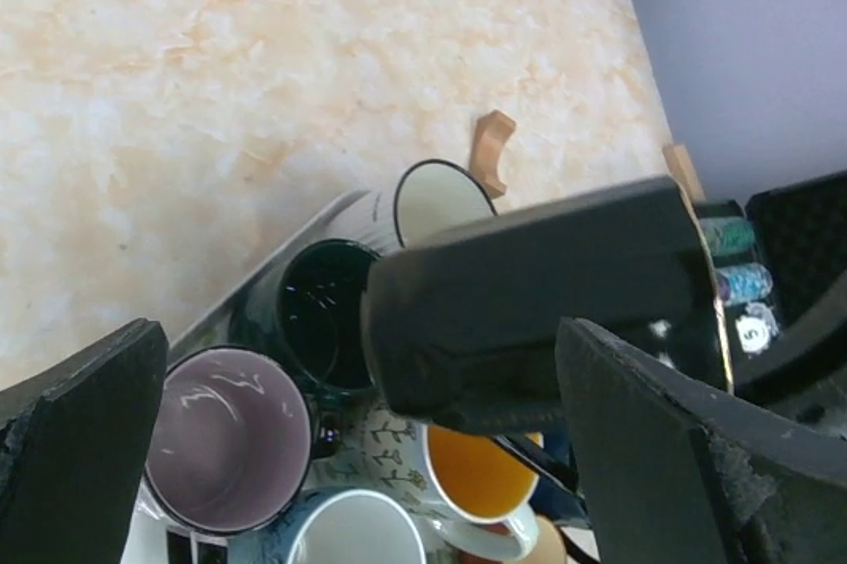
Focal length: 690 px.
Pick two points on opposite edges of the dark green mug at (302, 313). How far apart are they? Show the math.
True span ~ 7.8 cm
Edges: (300, 388), (305, 247)
Span in pixels = sqrt((305 - 300)**2 + (388 - 247)**2) = 141 px
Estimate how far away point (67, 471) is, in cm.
10.0
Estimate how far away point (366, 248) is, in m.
0.401
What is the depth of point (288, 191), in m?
0.493
